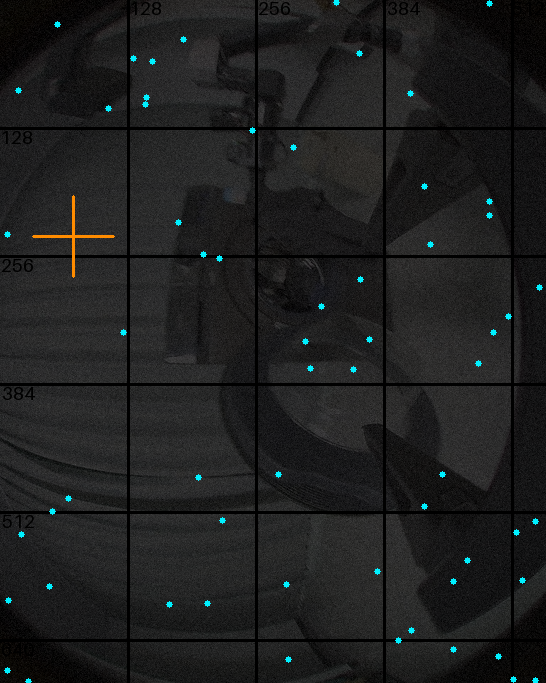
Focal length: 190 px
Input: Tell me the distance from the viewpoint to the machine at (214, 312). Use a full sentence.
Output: The machine at (214, 312) has a depth from the camera of 49 centimeters.
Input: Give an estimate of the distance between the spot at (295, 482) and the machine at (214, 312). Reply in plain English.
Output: Straight-line distance, the spot at (295, 482) to the machine at (214, 312): 43 centimeters.
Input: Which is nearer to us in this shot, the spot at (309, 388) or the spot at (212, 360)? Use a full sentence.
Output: Depth-wise, of the spot at (309, 388) and the spot at (212, 360), the nearer is the spot at (309, 388).
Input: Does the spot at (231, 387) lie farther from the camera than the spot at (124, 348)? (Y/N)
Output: N.
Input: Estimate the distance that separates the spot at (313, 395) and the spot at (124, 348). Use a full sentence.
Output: The spot at (313, 395) and the spot at (124, 348) sit about 107 centimeters from each other.
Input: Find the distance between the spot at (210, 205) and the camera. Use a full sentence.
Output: Seen from the camera, the spot at (210, 205) lies at a depth of 48 centimeters.
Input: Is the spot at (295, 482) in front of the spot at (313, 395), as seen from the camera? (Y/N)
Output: Y.
